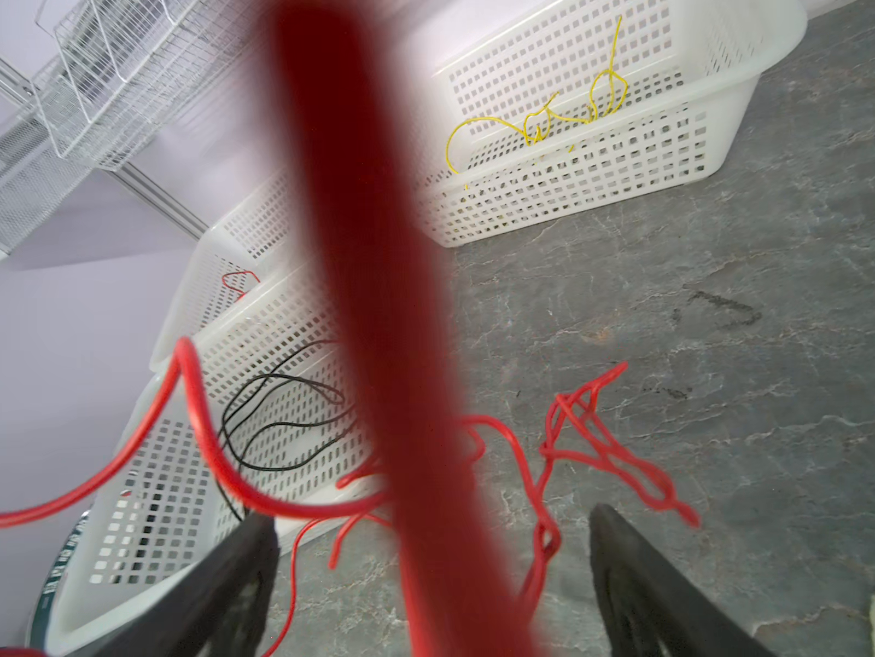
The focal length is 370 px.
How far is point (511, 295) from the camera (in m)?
0.362
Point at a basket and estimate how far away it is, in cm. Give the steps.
Position in the image: (694, 49)
Edges: (430, 143), (795, 45)
Size in pixels = √((795 − 430)² + (143 − 45)²) = 378 px
Physical size ≈ 37.1 cm
Depth = focal length × physical size / size in pixels = 370 × 37.1 / 378 = 36.3 cm
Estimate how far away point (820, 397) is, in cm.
20.6
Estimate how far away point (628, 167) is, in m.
0.301
